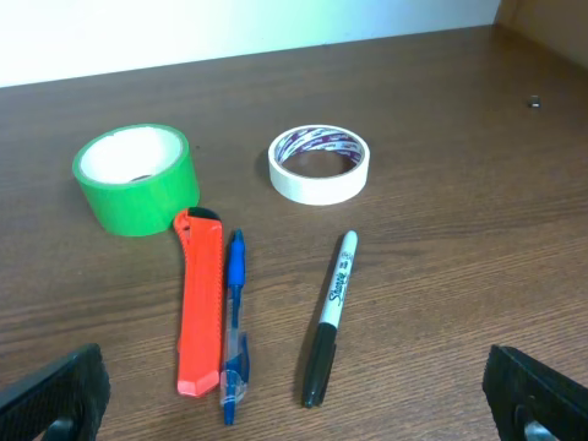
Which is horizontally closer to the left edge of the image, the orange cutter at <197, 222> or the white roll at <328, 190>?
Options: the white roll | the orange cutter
the orange cutter
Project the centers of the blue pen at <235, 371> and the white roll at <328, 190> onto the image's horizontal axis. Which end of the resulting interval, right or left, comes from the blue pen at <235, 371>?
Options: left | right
left
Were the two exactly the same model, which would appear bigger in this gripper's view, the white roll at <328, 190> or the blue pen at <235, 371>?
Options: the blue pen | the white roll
the blue pen
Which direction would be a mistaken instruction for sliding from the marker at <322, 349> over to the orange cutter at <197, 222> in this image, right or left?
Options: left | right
right
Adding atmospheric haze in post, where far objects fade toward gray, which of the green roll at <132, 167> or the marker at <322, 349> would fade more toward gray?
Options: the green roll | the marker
the green roll
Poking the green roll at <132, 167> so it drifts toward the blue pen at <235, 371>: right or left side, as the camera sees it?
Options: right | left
left
